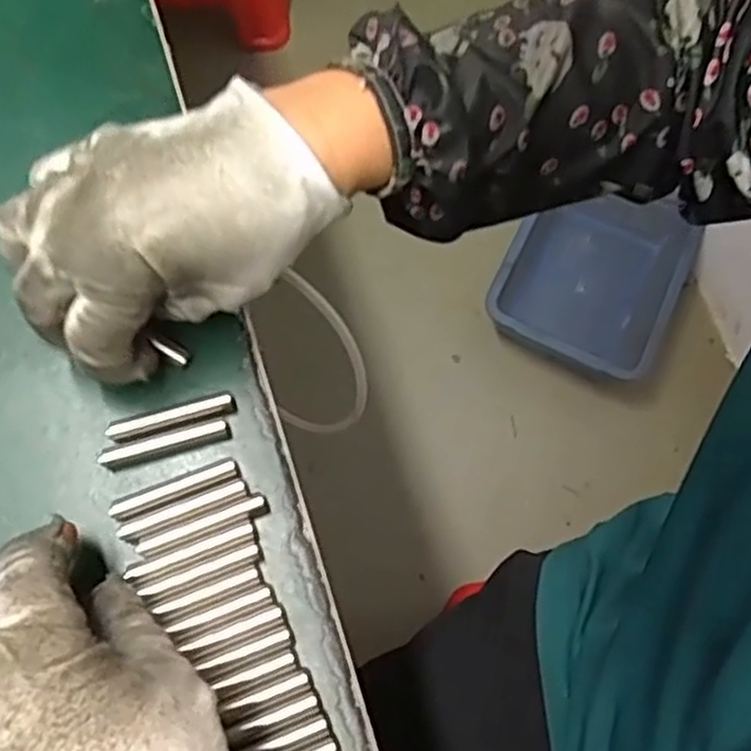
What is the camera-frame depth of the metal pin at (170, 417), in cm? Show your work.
Edge pixels: (105, 435), (235, 401)
Actual span across the line of sight ≈ 5.2 cm
Span in the image = √((235 − 105)² + (435 − 401)²) = 134 px
Focal length ≈ 790 px
Distance = focal length × actual span / span in the image = 790 × 5.2 / 134 = 30.7 cm
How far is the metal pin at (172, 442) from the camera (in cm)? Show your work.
Edge pixels: (98, 462), (229, 427)
Actual span across the line of sight ≈ 5.2 cm
Span in the image = √((229 − 98)² + (462 − 427)²) = 136 px
Distance = focal length × actual span / span in the image = 790 × 5.2 / 136 = 30.2 cm
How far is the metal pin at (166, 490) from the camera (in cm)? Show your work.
Edge pixels: (108, 515), (238, 466)
Actual span across the line of sight ≈ 5.2 cm
Span in the image = √((238 − 108)² + (515 − 466)²) = 139 px
Distance = focal length × actual span / span in the image = 790 × 5.2 / 139 = 29.6 cm
